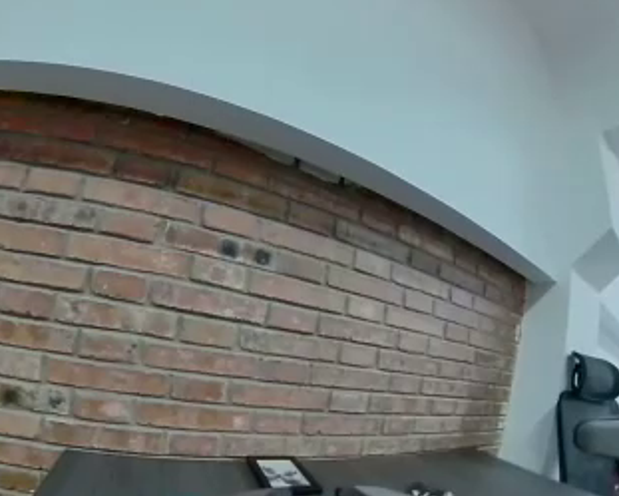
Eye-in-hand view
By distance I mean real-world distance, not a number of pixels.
Query: For the log: distance between the spot at pixel column 355, row 257 and the spot at pixel column 86, row 321?
Result: 58.4 cm
Query: What is the distance between the camera and the spot at pixel column 66, row 253?
Result: 46.3 cm
Query: Please tell me the depth of the spot at pixel column 355, row 257 as seen from the camera.
Result: 72.1 cm
Query: Along the viewing direction, how far away is the spot at pixel column 492, row 249?
Result: 86.2 cm
Query: How much further away from here is the spot at pixel column 506, row 190 than the spot at pixel column 255, row 311?
Result: 23.8 cm
